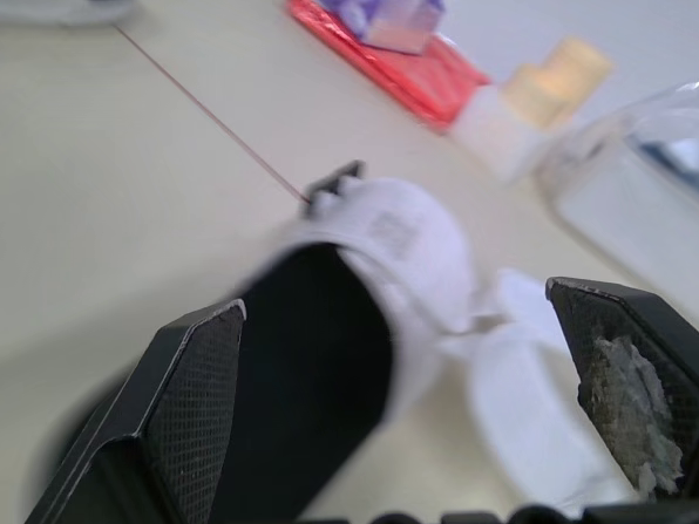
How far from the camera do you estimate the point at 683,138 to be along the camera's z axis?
12.79 inches

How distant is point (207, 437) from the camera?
0.077 meters

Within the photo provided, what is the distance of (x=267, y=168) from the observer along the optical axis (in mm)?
270

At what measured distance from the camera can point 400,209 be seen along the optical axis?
0.619ft

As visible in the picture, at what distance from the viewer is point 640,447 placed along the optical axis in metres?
0.070

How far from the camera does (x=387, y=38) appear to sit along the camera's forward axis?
1.333 feet

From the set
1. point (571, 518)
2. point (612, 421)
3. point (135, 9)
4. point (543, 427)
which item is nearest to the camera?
point (571, 518)

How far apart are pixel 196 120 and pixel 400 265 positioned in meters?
0.170

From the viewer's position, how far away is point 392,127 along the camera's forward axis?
1.274 feet

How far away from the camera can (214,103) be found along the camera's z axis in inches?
11.30

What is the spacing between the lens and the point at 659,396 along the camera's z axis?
0.065m

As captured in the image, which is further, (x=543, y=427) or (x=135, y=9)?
(x=135, y=9)

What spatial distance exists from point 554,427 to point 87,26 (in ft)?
1.079

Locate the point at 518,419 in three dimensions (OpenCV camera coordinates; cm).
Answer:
(6.4, 6.0, 17.3)

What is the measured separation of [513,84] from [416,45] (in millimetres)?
105

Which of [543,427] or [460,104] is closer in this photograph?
[543,427]

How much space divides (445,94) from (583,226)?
7.02 inches

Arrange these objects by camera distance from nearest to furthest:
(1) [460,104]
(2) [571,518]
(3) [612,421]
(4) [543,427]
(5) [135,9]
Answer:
(2) [571,518] < (3) [612,421] < (4) [543,427] < (5) [135,9] < (1) [460,104]

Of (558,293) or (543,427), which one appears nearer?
(558,293)

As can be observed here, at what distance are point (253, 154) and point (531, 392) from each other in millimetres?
195

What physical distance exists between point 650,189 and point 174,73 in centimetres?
32.4

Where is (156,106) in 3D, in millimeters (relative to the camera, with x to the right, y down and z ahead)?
(-109, -88, 261)

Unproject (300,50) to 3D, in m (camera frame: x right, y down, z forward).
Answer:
(-0.042, -0.183, 0.403)
